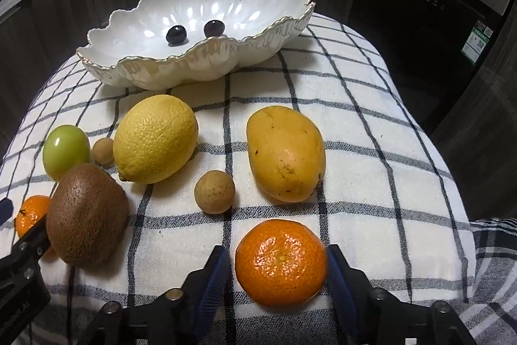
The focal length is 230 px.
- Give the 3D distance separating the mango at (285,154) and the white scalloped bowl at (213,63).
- Roughly 9.7 centimeters.
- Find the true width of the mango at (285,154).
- Roughly 4.6 centimeters.
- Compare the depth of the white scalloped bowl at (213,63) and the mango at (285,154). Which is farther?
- The white scalloped bowl.
